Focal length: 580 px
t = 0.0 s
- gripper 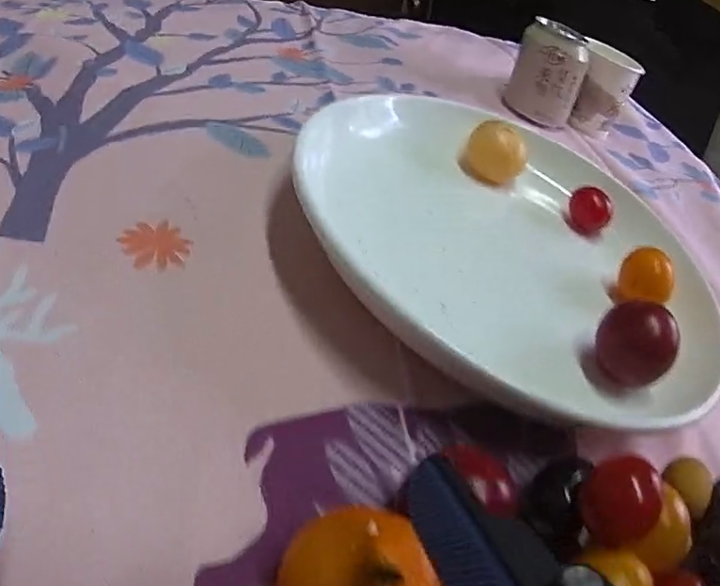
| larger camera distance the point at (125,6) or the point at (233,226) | the point at (125,6) |
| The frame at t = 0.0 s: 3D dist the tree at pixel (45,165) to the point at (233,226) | 0.108m |
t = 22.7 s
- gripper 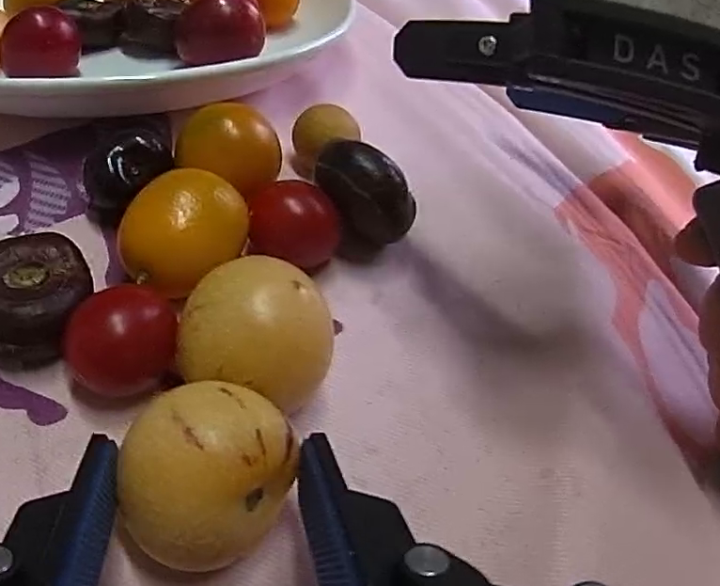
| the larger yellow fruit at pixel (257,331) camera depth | 0.129m |
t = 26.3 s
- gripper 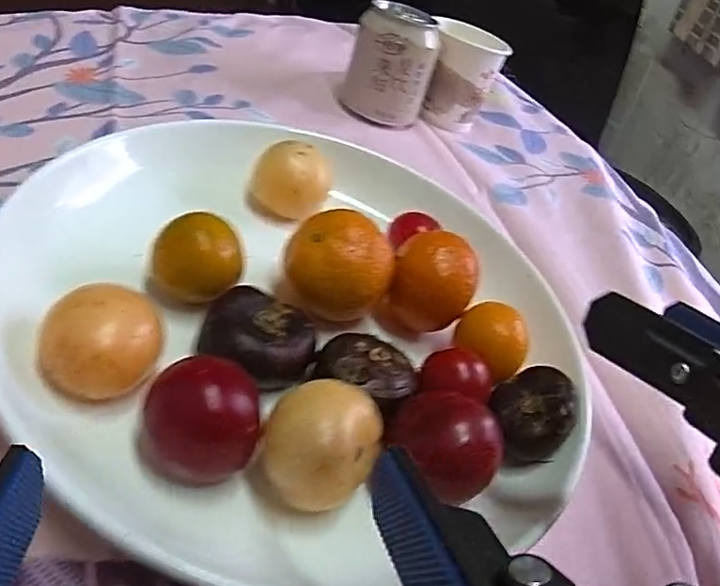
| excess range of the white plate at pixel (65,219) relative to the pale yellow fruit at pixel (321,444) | 0.057m |
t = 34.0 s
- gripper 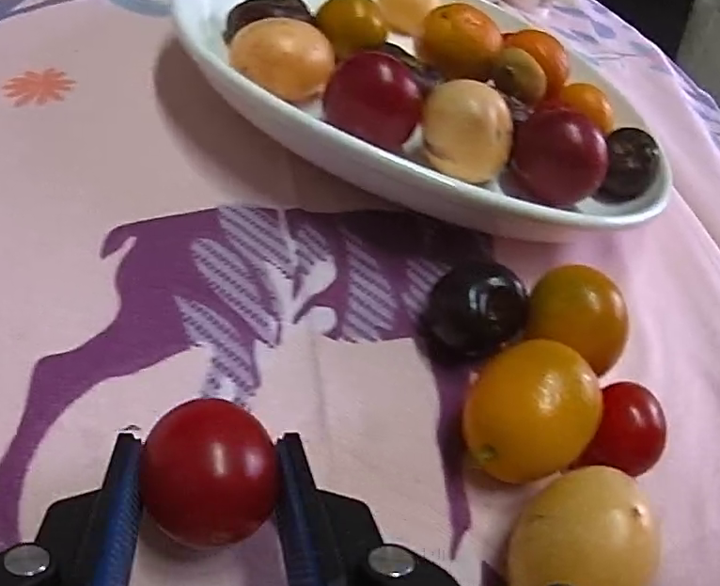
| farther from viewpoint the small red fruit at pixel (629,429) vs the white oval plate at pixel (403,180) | the white oval plate |
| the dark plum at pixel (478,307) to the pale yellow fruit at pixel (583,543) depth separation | 0.052m |
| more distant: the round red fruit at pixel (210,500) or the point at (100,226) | the point at (100,226) |
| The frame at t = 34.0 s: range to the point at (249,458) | 0.106m |
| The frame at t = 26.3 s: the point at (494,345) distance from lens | 0.236m |
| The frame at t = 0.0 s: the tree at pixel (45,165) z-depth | 0.265m |
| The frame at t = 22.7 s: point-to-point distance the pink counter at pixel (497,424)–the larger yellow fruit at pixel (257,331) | 0.079m |
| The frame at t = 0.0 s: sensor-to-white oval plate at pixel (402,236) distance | 0.289m |
